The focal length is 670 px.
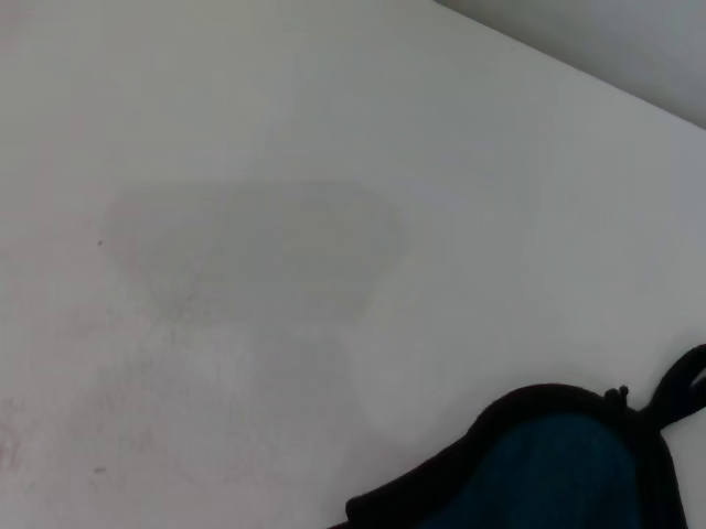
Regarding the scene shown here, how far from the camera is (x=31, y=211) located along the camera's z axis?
245 millimetres

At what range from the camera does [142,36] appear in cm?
29.5

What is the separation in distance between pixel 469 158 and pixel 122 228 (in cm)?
14.2

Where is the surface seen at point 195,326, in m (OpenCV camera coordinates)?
(-0.057, 0.021, 0.231)

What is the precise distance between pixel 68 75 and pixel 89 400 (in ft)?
0.472

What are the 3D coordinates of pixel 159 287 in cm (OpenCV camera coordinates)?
(-7.1, 0.7, 23.6)

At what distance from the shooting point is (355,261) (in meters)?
0.251

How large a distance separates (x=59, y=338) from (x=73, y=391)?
20 mm

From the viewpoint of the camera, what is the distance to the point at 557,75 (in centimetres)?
31.0

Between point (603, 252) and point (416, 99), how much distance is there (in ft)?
0.338

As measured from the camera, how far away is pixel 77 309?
0.230 metres

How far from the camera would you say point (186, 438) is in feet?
0.702

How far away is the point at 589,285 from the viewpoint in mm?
260

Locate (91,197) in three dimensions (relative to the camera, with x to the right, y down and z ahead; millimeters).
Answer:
(-100, -25, 250)

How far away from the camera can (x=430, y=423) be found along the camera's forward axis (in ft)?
0.742

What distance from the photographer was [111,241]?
0.242 m

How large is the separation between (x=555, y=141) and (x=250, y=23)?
0.480ft

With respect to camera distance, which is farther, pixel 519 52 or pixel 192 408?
pixel 519 52

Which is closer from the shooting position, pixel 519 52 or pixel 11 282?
pixel 11 282

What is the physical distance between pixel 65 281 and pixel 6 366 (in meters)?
0.034
